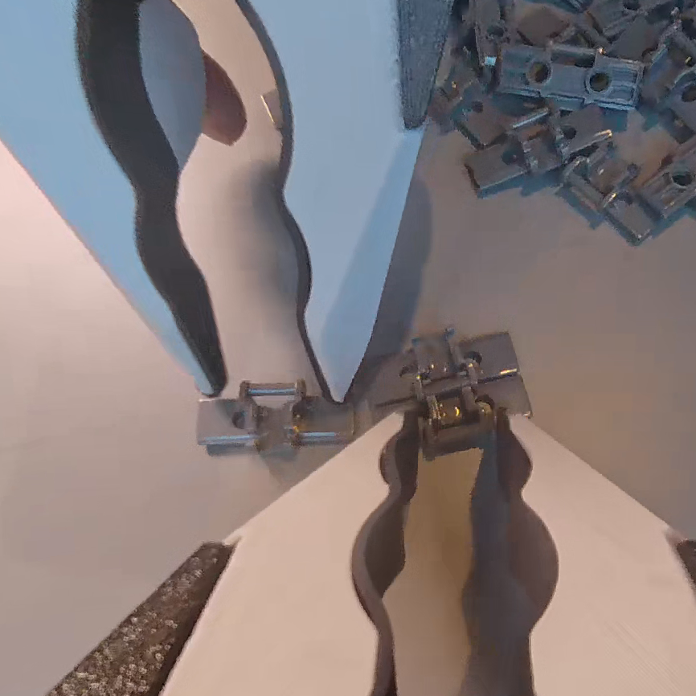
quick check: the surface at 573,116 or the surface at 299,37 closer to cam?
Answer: surface at 299,37
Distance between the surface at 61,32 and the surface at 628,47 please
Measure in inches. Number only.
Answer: 5.6
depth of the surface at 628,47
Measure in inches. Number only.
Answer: 7.4
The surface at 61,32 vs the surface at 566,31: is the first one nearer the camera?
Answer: Yes.
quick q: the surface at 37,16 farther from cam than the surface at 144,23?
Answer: No.
